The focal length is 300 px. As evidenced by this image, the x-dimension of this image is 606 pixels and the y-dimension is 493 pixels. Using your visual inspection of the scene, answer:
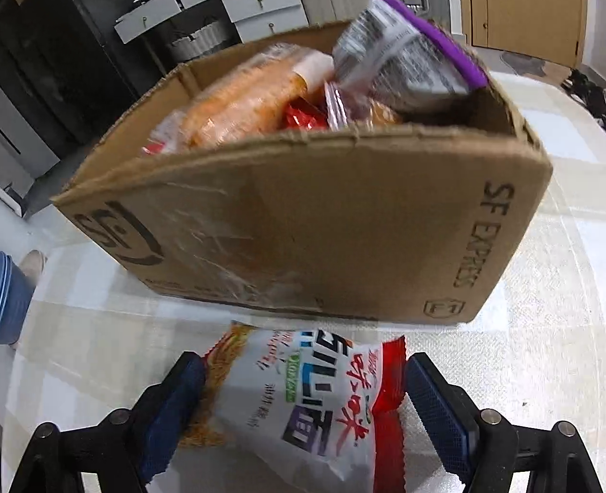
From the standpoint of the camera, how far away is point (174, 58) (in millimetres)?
1345

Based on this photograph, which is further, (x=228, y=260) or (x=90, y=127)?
(x=90, y=127)

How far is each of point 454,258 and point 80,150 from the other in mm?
2828

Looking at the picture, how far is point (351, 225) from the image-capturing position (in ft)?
0.289

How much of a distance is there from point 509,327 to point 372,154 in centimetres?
12.9

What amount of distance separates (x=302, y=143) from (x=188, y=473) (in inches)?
6.97

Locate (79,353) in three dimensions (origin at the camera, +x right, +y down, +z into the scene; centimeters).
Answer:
(-20.0, 8.8, 19.3)

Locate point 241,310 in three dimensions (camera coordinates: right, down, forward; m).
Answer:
(-0.038, 0.039, 0.174)

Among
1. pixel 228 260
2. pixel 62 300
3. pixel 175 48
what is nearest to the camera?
pixel 228 260

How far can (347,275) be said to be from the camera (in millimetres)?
113

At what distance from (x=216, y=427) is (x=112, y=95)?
2139 mm

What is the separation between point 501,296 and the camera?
0.447 ft

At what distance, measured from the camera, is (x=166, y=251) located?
0.128m

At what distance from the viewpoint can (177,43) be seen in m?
1.225

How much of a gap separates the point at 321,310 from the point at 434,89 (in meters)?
0.117

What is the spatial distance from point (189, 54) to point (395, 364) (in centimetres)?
173.8

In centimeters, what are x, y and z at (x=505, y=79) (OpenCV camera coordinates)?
(25.1, -22.0, 26.1)

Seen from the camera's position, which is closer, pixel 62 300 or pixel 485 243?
pixel 485 243

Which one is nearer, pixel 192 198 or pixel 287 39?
pixel 192 198

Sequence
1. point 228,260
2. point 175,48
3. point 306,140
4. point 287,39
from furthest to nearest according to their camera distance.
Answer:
1. point 175,48
2. point 287,39
3. point 228,260
4. point 306,140

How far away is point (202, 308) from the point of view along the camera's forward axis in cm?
18.4

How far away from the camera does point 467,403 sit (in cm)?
7.2

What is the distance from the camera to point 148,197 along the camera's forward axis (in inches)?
3.70
